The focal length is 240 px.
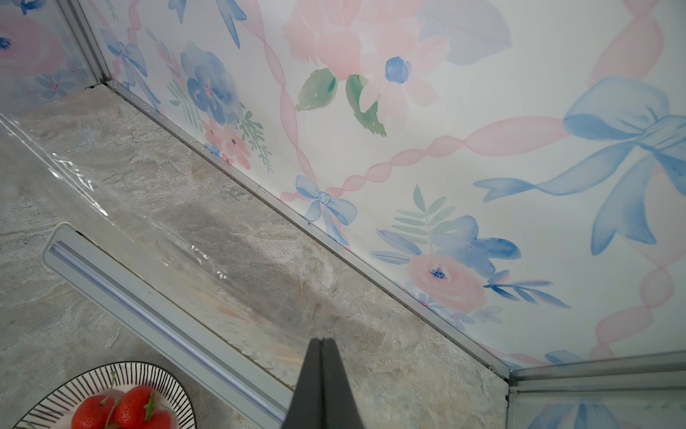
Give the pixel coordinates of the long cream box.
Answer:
(148, 309)

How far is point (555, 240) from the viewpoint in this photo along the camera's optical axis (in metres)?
0.31

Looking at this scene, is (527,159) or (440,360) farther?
(440,360)

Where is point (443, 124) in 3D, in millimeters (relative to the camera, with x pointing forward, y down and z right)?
(298, -104, 143)

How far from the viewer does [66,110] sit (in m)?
0.54

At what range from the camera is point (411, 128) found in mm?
321

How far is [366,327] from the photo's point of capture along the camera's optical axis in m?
0.45

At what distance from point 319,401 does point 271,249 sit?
0.43 m

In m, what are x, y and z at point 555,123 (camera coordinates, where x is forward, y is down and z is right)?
(0.243, -0.086, 0.230)

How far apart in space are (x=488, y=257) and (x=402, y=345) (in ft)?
0.70

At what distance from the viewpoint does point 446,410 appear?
41.0cm

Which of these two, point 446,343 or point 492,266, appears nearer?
point 492,266

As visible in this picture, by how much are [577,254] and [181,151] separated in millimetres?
724

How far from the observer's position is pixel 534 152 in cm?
26.6

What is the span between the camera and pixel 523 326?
41.6 centimetres

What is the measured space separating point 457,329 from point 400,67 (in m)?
0.49

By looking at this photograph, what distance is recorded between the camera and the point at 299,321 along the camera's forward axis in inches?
16.75

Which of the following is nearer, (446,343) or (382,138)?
(382,138)
